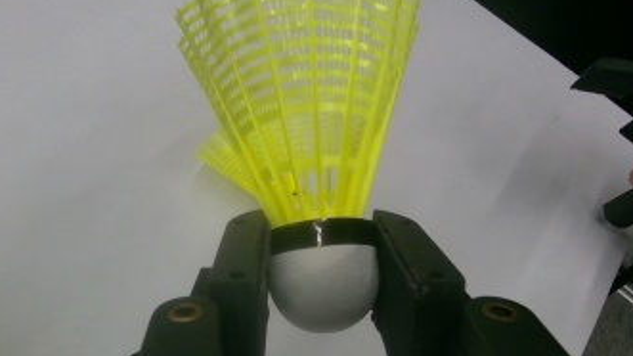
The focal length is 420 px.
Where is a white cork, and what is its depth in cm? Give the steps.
Location: (324, 289)
Edge pixels: (323, 245), (323, 332)
Size in the image = 332 − 245 = 87 px
Physical size ≈ 1.9 cm
Distance = focal length × physical size / size in the image = 420 × 1.9 / 87 = 9.2 cm
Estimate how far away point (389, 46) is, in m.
0.082
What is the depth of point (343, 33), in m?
0.079
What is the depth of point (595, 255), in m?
0.340
